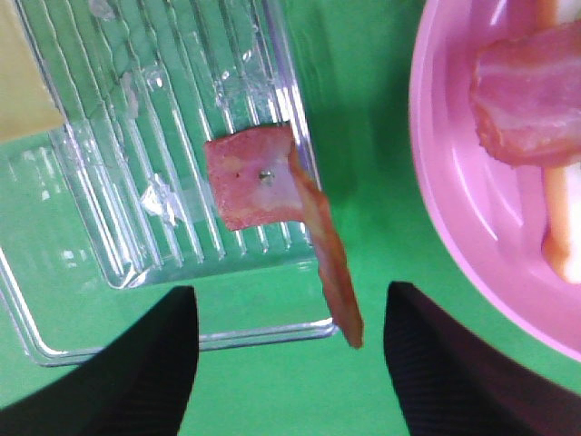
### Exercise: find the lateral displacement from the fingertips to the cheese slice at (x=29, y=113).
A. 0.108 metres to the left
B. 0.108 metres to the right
A

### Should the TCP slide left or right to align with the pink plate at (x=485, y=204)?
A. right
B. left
A

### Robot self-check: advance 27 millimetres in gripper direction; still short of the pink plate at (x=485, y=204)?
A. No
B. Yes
B

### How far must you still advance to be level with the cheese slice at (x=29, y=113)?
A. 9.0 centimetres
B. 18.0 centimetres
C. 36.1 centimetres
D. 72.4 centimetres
A

